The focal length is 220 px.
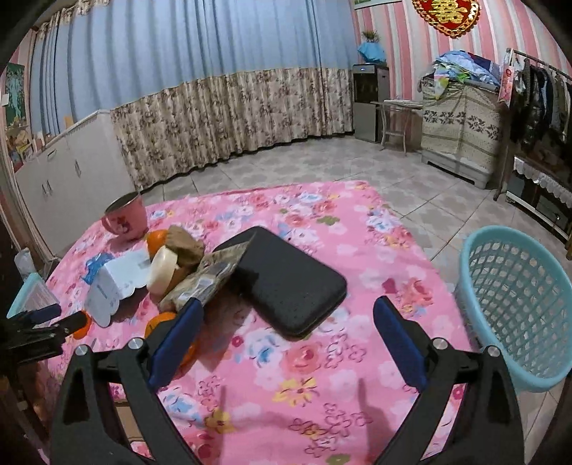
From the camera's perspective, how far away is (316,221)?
30.7 centimetres

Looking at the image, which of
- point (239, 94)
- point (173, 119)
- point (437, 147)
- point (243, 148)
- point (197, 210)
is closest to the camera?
point (197, 210)

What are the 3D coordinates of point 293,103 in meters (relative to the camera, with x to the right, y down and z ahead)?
(0.075, -1.534, 2.256)

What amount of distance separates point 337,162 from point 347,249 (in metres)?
1.781

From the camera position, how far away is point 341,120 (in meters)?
2.574

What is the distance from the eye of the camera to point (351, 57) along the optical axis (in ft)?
6.925

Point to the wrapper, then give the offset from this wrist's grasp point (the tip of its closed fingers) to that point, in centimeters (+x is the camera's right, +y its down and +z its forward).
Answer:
(211, 275), offset (-6.8, 0.0, 5.6)

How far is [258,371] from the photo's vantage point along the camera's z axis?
0.151 meters

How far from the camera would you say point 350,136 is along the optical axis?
2717 millimetres

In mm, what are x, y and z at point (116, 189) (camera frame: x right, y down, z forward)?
(-1302, -342, 1280)

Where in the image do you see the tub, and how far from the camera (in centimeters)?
[163,270], 20.8 centimeters

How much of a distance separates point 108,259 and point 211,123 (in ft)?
6.957

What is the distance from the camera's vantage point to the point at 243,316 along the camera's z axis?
19.7cm

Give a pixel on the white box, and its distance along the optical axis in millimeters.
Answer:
(114, 283), 193 millimeters

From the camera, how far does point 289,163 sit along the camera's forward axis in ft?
6.436

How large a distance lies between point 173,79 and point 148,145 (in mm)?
705

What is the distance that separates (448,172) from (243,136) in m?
2.141

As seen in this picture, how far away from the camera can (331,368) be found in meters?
0.146

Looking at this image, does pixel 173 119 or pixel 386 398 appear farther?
pixel 173 119

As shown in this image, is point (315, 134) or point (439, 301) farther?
point (315, 134)

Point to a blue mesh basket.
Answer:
(518, 304)

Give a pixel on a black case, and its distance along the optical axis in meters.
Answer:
(286,281), 0.212 meters
